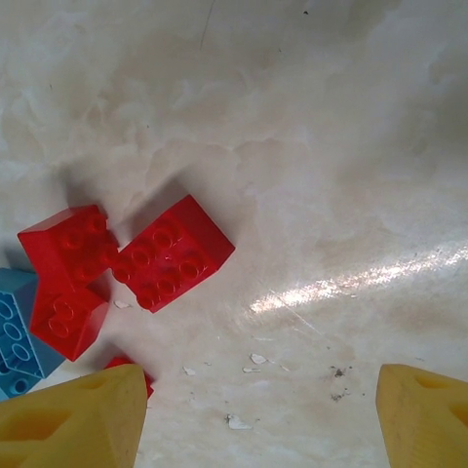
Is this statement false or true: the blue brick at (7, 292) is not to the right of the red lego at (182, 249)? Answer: true
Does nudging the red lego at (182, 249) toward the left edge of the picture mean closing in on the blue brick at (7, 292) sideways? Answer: yes
